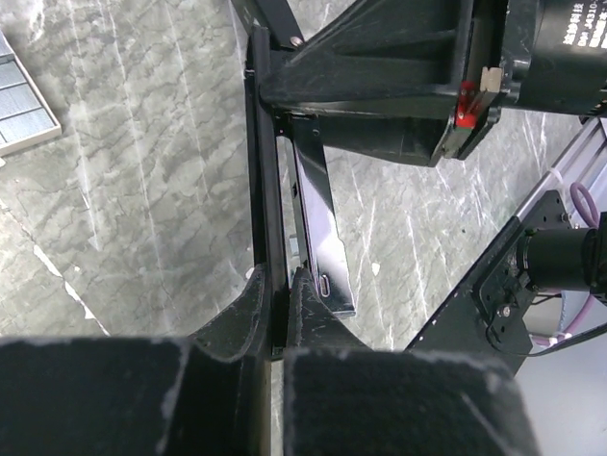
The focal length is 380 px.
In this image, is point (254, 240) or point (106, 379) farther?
point (254, 240)

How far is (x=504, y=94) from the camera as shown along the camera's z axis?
0.13 metres

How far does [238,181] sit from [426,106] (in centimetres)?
13.5

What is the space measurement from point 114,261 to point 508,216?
0.38 m

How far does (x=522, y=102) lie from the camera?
0.16 m

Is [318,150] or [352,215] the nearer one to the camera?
[318,150]

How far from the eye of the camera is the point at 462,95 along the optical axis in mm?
145

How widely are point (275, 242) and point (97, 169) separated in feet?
0.40

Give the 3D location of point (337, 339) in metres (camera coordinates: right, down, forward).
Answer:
(0.007, 0.024, 0.080)

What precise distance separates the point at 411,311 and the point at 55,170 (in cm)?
27.0

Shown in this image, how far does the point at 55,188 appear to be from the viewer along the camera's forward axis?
0.19 metres

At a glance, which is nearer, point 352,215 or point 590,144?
point 352,215

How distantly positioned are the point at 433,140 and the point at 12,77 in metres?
0.21

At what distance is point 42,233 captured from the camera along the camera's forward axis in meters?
0.18

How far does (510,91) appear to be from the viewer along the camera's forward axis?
0.444 feet

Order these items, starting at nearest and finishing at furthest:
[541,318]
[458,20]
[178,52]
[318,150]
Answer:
[458,20] < [318,150] < [178,52] < [541,318]

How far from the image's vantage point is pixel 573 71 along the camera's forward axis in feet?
0.48

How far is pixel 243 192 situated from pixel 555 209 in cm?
38.8

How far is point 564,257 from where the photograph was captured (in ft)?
1.16

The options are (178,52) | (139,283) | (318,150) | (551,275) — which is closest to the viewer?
(318,150)

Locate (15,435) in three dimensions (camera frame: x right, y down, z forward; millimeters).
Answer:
(-23, 17, 30)

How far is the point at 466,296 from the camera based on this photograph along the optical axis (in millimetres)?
354

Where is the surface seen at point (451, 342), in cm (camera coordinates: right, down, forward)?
(13.4, 10.4, 33.7)
